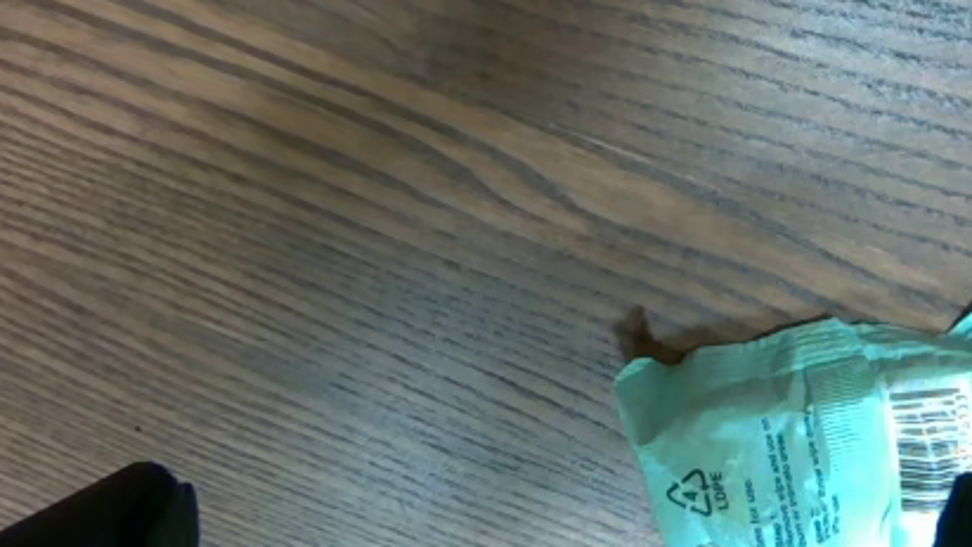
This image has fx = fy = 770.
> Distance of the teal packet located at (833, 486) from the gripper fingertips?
0.08 m.
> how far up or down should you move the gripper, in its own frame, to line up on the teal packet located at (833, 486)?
Down 0.03 m.
